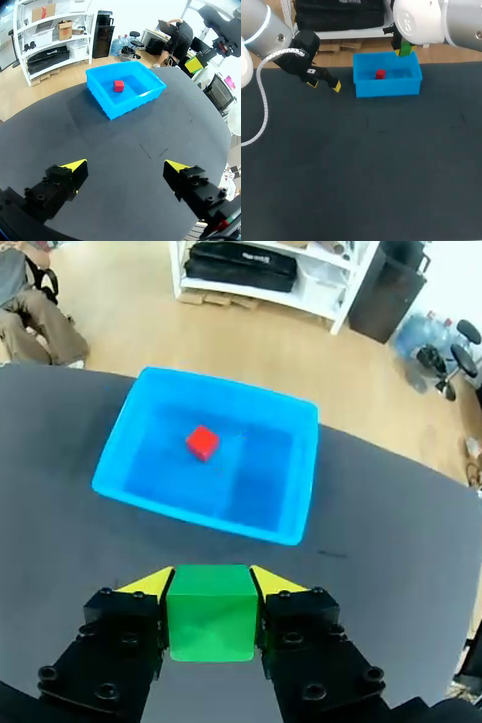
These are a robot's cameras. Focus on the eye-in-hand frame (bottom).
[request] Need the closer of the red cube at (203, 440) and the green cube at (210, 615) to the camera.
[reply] The green cube.
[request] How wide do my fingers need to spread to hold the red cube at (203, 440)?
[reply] Roughly 3.7 cm.
